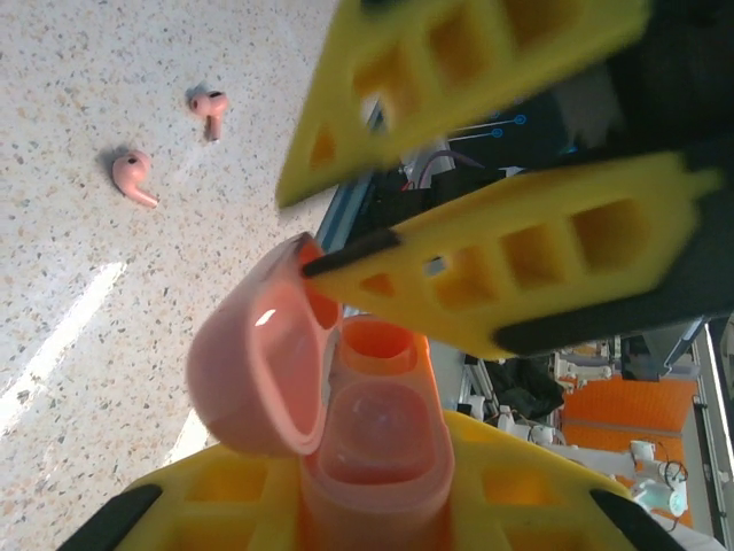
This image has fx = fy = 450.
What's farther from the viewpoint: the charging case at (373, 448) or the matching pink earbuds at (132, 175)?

The matching pink earbuds is more distant.

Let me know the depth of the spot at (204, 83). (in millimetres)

286 millimetres, roughly.

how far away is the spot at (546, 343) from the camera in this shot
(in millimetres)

Somewhere near 73 millimetres.

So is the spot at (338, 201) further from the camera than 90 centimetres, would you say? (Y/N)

N

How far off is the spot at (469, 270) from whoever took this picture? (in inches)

Close to 3.0 inches.

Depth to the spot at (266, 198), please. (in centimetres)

Roughly 34.0 centimetres from the viewpoint.

